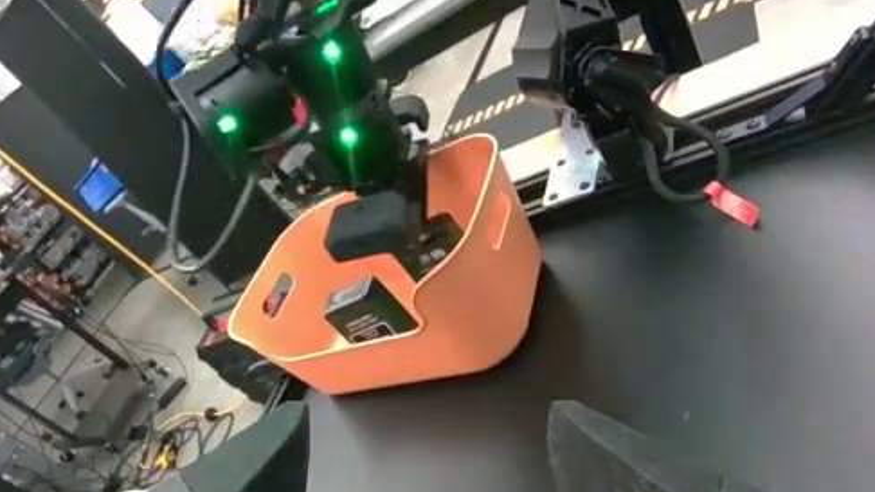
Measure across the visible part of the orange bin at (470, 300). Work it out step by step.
True span ≈ 27.0 cm
Edge pixels: (253, 348), (531, 229)
Span in the image = sqrt((531 - 253)^2 + (348 - 229)^2) = 302 px
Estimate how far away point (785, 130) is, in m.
0.427
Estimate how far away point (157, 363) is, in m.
3.247
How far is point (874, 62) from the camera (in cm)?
38.5
